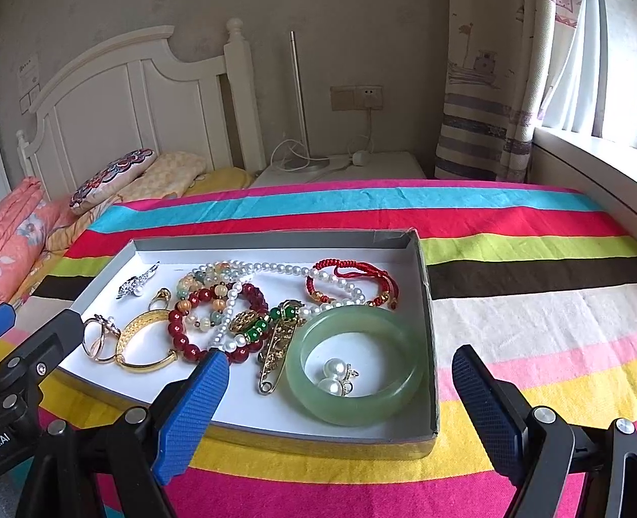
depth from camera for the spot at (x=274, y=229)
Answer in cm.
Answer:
roughly 34.1 cm
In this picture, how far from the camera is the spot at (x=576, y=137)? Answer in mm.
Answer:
roughly 415 mm
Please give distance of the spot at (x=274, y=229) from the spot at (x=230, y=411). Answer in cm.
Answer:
roughly 21.7 cm
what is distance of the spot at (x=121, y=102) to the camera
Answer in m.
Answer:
roughly 0.979 m
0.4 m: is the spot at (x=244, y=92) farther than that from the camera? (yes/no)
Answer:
yes
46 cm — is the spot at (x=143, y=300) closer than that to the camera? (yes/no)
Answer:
yes
